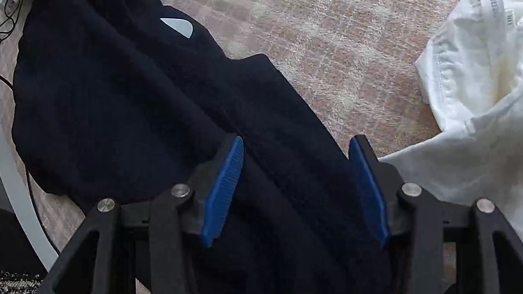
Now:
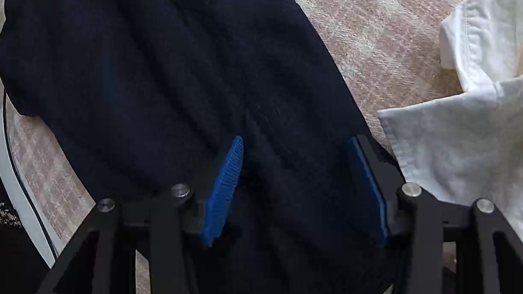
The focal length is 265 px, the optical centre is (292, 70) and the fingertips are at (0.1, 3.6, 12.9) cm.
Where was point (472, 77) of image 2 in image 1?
[449, 113]
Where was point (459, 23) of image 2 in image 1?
[431, 61]
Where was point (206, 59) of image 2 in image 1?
[204, 123]
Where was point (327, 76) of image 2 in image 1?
[314, 132]
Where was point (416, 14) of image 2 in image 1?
[393, 55]
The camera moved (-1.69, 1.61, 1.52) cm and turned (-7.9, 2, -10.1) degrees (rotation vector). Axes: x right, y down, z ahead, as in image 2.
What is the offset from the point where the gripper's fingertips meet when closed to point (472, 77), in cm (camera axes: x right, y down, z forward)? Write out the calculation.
Match in image 1: (449, 113)
Lens distortion: too large to triangulate
Depth ≈ 11.2 cm
Right of the camera ≈ 9.2 cm
Down from the camera ≈ 0.4 cm
Offset = (right, down, depth) - fingertips = (9.2, 0.4, 11.2) - (0.1, 3.6, 12.9) = (9.1, -3.2, -1.7) cm
Between the fingers? no
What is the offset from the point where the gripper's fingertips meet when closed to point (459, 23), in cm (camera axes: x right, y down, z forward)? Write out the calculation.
Match in image 1: (431, 61)
Lens distortion: too large to triangulate
Depth ≈ 12.5 cm
Right of the camera ≈ 9.4 cm
Down from the camera ≈ -2.6 cm
Offset = (right, down, depth) - fingertips = (9.4, -2.6, 12.5) - (0.1, 3.6, 12.9) = (9.3, -6.2, -0.4) cm
Between the fingers? no
